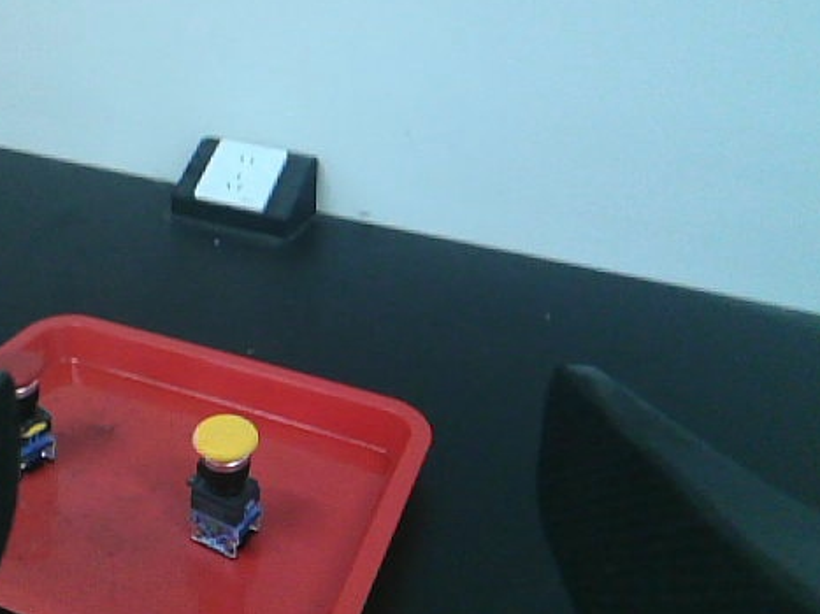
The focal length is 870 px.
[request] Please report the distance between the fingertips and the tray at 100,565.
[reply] ~44.2 cm
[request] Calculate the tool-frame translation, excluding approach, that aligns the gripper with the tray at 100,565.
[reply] 10.3 cm left, then 30.5 cm down
